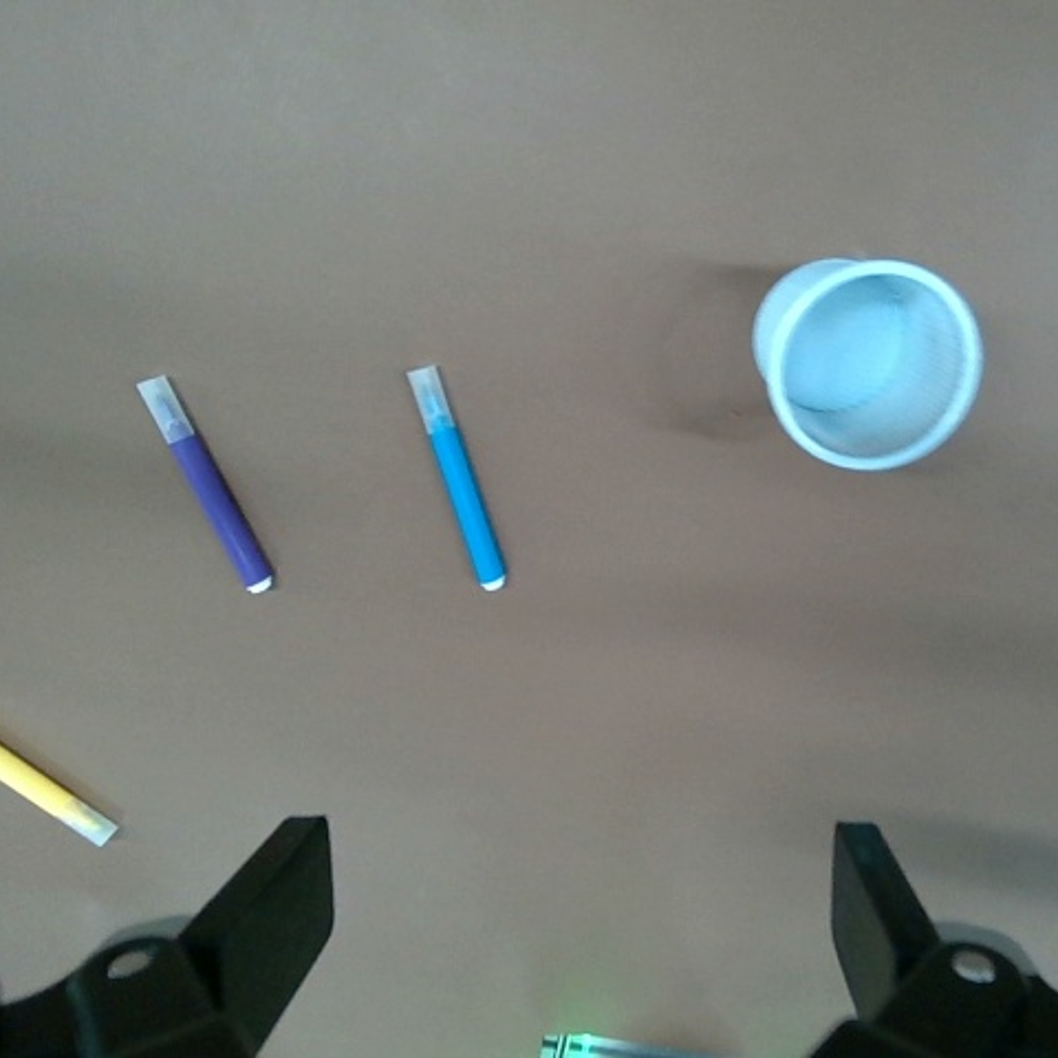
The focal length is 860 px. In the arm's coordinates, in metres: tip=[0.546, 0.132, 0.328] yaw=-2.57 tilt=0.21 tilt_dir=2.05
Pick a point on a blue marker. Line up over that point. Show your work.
Blue marker: at (459, 479)
Where the gripper would land: (633, 448)
Error right in the picture ~ -0.098 m
Error up in the picture ~ -0.015 m
Picture right, in the arm's axes = (cos(yaw), sin(yaw)) = (cos(-2.57), sin(-2.57)) = (-0.841, -0.541)
Picture up, in the arm's axes = (-sin(yaw), cos(yaw)) = (0.541, -0.841)
Move = error right * picture right + error up * picture up = -0.098 * (-0.841, -0.541) + (-0.015) * (0.541, -0.841) = (0.074, 0.066) m
Target = tip + move = (0.546, 0.132) + (0.074, 0.066) = (0.620, 0.198) m
Length of the move = sqrt(0.074**2 + 0.066**2) = 0.099 m
Lined up to begin with (within 0.02 m)? 0.099 >= 0.02, so no
